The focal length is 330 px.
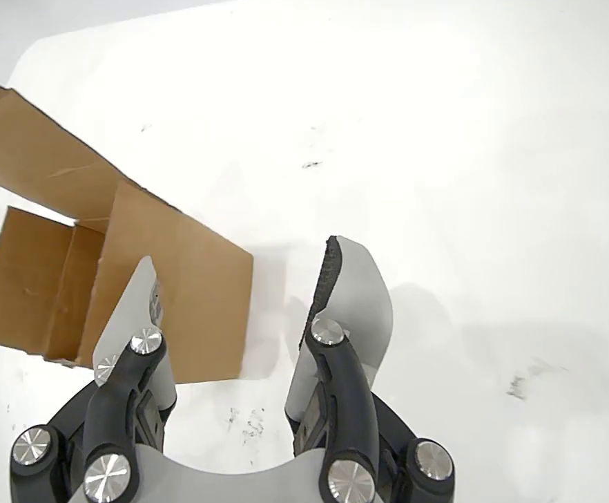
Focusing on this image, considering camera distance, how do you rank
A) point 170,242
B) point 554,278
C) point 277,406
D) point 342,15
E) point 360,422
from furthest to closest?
point 342,15
point 277,406
point 554,278
point 170,242
point 360,422

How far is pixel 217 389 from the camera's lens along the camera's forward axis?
0.206 m

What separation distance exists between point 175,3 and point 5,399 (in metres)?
1.652

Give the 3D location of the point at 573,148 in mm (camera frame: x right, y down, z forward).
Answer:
(130, -50, 178)

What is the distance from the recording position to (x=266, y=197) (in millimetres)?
231

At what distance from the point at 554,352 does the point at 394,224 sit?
0.093 m

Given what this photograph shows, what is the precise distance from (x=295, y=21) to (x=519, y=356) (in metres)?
0.269

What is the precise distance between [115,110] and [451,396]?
37.2 centimetres

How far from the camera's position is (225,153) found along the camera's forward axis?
253mm

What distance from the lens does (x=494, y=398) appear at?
6.38 inches

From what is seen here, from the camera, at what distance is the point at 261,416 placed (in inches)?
7.57

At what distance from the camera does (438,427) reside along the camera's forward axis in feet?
0.542

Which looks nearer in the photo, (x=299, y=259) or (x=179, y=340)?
(x=179, y=340)

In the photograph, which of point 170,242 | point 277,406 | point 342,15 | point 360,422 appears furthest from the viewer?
point 342,15

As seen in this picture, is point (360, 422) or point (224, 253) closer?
point (360, 422)

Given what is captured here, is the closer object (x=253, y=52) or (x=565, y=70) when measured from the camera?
(x=565, y=70)

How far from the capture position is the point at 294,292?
0.207m

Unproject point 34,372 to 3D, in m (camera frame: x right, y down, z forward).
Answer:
(-0.252, 0.115, 0.265)

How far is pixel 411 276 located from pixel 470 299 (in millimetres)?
29

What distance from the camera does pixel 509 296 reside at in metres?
0.171

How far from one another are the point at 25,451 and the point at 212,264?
0.120 metres

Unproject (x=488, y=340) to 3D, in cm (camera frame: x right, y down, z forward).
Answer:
(8.5, 4.2, 16.9)

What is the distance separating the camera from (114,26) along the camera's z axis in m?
0.355
